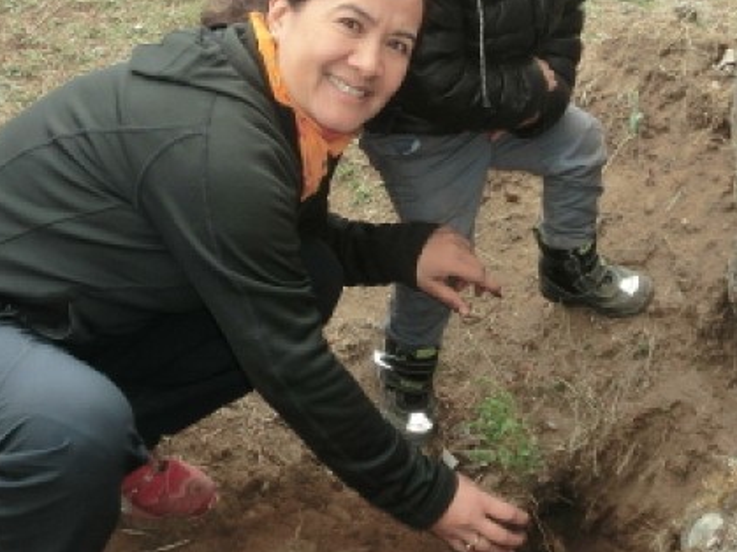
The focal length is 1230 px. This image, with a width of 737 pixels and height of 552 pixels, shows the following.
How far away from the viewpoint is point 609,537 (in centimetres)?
340

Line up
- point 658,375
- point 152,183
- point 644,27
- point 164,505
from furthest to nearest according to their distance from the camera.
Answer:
point 644,27 > point 658,375 > point 164,505 > point 152,183

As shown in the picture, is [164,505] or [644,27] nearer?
[164,505]

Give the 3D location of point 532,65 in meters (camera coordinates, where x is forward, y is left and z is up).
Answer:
(3.28, -0.44, 0.57)

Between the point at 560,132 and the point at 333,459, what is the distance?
1.57 meters

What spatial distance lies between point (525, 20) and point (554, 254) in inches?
40.0

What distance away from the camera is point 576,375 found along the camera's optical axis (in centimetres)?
391

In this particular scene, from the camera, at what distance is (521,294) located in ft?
14.0

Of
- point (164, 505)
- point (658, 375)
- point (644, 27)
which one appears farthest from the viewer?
point (644, 27)

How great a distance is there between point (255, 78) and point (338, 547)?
4.03 feet

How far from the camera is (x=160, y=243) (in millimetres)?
2523

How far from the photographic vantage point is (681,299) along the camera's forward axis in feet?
13.4

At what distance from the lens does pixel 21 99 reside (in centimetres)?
504

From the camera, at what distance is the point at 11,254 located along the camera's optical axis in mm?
2545

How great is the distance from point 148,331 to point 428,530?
2.54 ft

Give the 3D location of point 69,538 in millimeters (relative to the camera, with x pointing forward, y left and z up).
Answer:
(2472, 585, -511)

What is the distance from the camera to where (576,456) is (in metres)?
3.61

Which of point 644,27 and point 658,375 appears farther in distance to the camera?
point 644,27

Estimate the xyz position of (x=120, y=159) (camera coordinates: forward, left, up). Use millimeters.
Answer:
(2459, 498, 236)

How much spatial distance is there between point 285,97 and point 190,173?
30cm

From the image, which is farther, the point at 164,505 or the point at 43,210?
the point at 164,505

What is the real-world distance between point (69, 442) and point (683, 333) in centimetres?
223

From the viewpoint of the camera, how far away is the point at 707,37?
527cm
